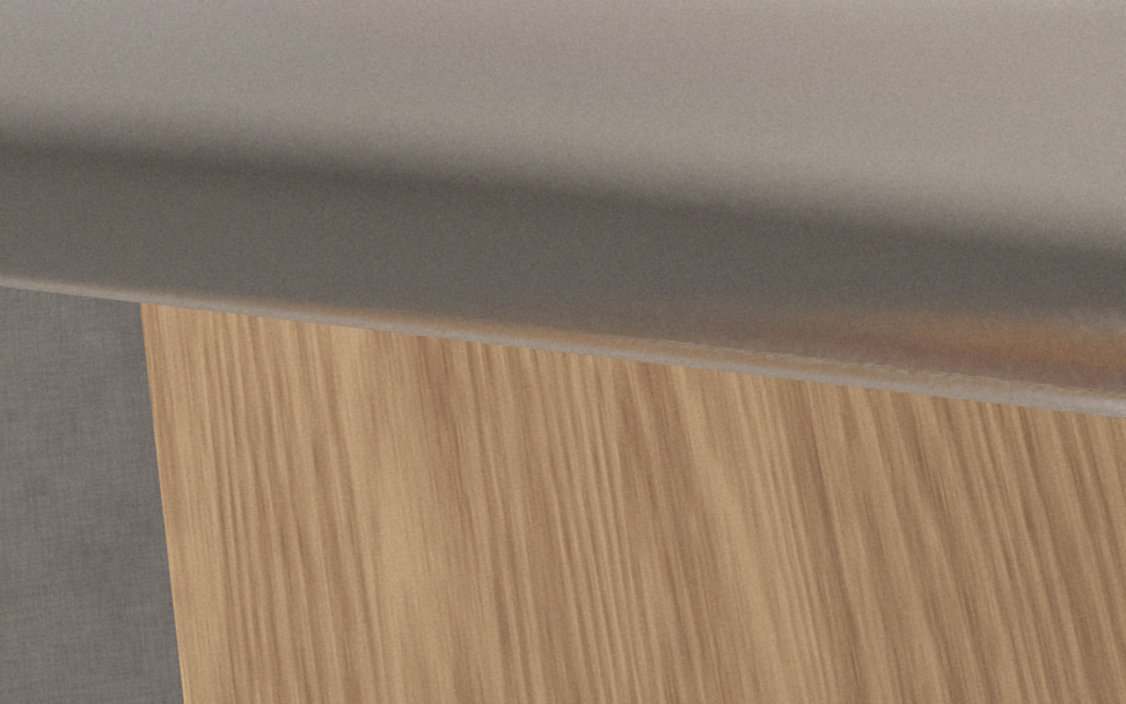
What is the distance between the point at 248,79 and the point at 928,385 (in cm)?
6.0

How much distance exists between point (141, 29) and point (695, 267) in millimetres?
46

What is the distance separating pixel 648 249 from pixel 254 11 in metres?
0.035

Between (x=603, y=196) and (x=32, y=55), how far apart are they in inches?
1.87

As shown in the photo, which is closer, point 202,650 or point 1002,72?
point 1002,72

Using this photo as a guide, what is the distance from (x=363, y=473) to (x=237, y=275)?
1.657 ft

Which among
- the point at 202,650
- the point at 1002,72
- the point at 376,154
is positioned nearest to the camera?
the point at 1002,72

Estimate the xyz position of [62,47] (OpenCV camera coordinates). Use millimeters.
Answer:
(-39, -24, 195)

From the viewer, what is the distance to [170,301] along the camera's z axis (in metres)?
0.229

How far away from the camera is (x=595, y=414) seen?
0.723 meters

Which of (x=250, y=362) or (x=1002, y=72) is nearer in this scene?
(x=1002, y=72)

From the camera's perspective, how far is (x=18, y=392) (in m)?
1.574

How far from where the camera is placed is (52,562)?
1.540 metres

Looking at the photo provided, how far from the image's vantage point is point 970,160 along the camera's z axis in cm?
17.5

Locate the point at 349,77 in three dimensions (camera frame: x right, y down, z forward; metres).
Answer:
(-0.016, -0.021, 0.188)

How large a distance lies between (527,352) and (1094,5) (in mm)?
564

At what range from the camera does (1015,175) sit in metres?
0.175

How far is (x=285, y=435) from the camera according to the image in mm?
715

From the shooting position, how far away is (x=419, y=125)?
7.42 inches

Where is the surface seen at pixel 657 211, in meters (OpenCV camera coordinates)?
(0.007, -0.010, 0.186)

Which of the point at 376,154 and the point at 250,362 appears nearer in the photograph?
the point at 376,154

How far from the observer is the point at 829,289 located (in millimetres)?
188

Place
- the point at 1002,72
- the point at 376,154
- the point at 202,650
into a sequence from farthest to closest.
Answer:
the point at 202,650, the point at 376,154, the point at 1002,72
